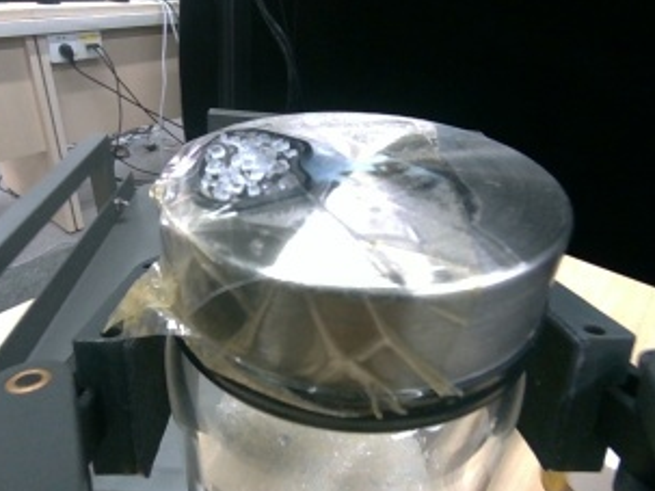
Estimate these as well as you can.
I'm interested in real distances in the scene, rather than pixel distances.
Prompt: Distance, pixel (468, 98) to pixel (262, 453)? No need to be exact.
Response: The actual distance between pixel (468, 98) and pixel (262, 453) is close to 1001 mm.

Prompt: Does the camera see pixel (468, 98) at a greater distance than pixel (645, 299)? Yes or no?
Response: Yes

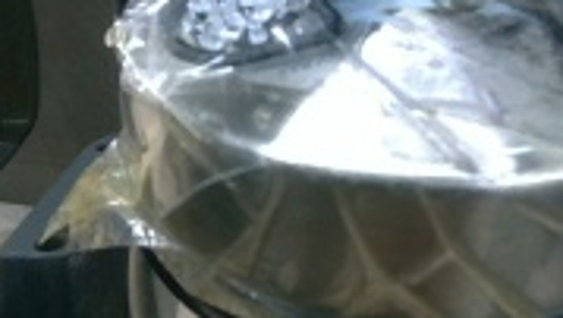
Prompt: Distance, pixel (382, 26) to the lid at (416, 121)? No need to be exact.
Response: The actual distance between pixel (382, 26) and the lid at (416, 121) is close to 17 mm.

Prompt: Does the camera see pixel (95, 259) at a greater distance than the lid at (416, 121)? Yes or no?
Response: Yes

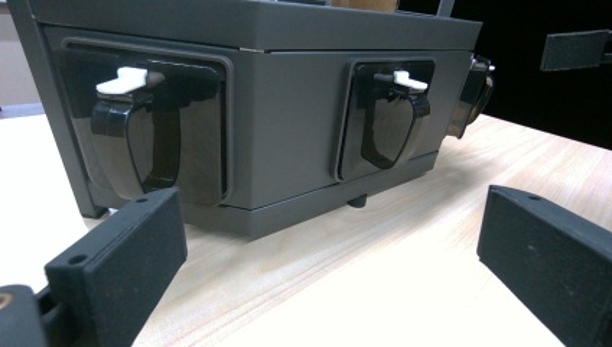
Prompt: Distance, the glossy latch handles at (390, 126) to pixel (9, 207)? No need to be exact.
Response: The actual distance between the glossy latch handles at (390, 126) and pixel (9, 207) is close to 251 mm.

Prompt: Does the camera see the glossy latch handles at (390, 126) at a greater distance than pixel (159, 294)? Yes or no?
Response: Yes

